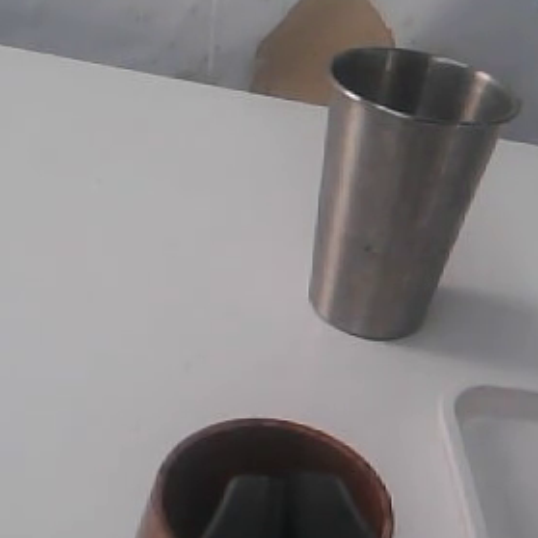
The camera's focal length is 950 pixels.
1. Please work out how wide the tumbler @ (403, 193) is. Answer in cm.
7.0 centimetres wide.
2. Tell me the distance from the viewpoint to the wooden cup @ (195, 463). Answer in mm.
Approximately 280 millimetres.
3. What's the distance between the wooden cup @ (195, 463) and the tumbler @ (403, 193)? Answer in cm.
I'd say 18.5 centimetres.
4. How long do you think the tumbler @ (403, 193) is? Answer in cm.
It comes to about 14.1 centimetres.
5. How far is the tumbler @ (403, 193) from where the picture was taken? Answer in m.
Roughly 0.418 metres from the viewpoint.
